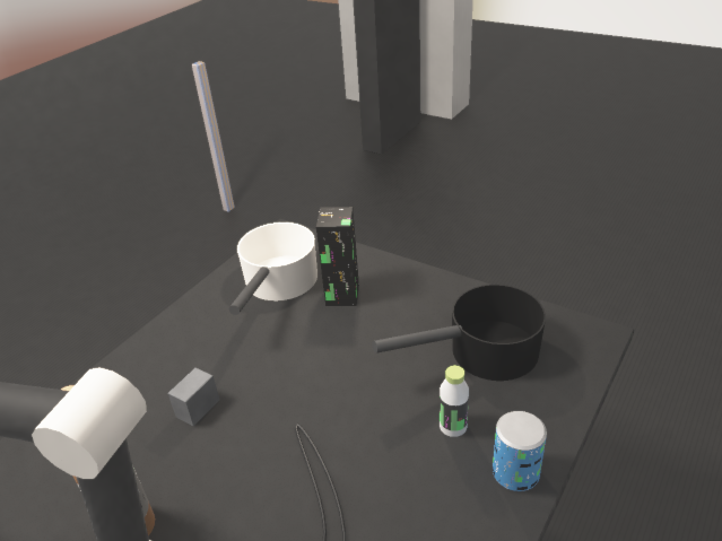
Is the distance from the camera to the block at [193, 396] smaller than the distance from the camera to the box at [338, 255]?
yes

Tell me by how much the pot at [489, 323] is farther from the camera than the can at [519, 451]. (in meters) Round it.
0.4 m more distance.

For my depth test, please say which of the point at [28, 369] and the point at [458, 360] is the farther object.
The point at [28, 369] lies farther out.

Not the pixel distance, the real one: how far is the box at [338, 255] from the block at [193, 396], in meters? Round it.
That's roughly 0.4 m.

Which one is closer up, the point at [350, 278] or the point at [522, 272]?
the point at [350, 278]

How far away does the point at [470, 361] sit from the point where this was shot, in meters? Round it.
1.2 m.

How far away from the viewer does the point at [288, 243] sit, in meters? Round it.
About 1.6 m.

Depth to the point at [285, 280], please. (in meters) Round it.
I'd estimate 1.4 m.

